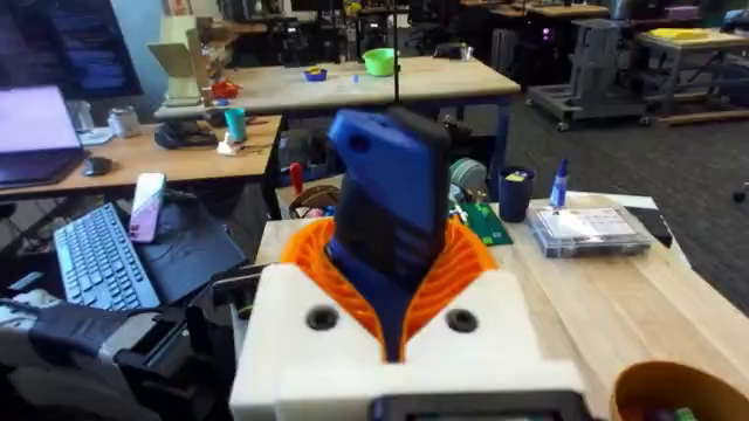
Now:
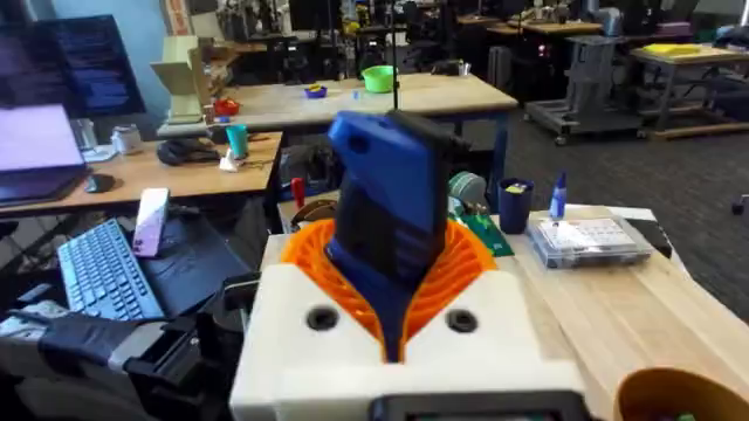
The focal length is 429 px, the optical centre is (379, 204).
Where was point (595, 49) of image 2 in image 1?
[600, 33]
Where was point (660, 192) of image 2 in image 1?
[662, 179]
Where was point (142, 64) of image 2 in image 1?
[138, 45]
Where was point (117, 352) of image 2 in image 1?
[108, 344]
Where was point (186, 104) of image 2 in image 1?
[184, 86]
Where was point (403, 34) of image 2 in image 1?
[405, 16]
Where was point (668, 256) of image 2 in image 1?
[669, 246]
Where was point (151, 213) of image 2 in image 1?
[147, 198]
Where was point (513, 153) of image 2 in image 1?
[514, 138]
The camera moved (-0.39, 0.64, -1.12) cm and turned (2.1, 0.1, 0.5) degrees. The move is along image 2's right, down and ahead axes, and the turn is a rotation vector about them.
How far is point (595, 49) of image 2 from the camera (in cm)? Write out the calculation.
Same point in image 1: (600, 33)
Lens distortion: small
Without the rotation = (600, 33) rotated by (-2.1, -0.1, -0.5) degrees = (595, 49)
Disparity in x = 595 - 595 = 0 px, too small to triangulate
Depth ≈ 366.1 cm
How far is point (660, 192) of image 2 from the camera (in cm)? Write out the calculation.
Same point in image 1: (662, 179)
Lens distortion: small
Without the rotation = (662, 179) rotated by (-2.1, -0.1, -0.5) degrees = (660, 192)
Disparity in x = 660 - 660 = 0 px, too small to triangulate
Depth ≈ 287.7 cm
